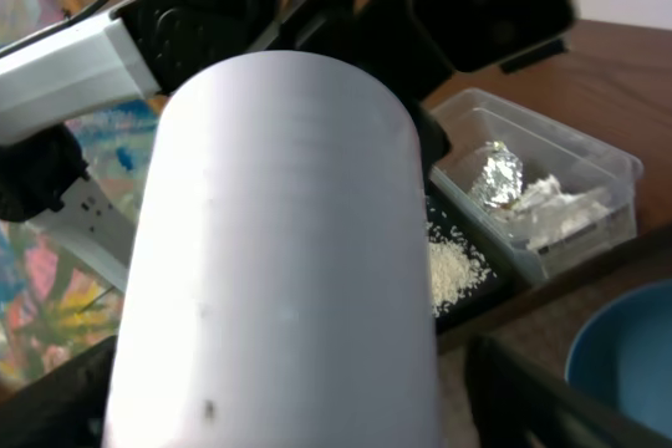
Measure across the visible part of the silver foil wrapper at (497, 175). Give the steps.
True size ≈ 5.1 cm
Opposite edges: (481, 173), (521, 178)
Size in the image = sqrt((521 - 481)^2 + (178 - 173)^2) = 40 px
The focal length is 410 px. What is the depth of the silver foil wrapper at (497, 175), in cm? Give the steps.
Distance = focal length * true size / size in the image = 410 * 5.1 / 40 = 52.3 cm
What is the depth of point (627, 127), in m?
0.515
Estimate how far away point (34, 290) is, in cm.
121.3
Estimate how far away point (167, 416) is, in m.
0.061
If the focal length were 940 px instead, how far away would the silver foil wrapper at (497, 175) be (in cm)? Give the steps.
Distance = focal length * true size / size in the image = 940 * 5.1 / 40 = 119.8 cm
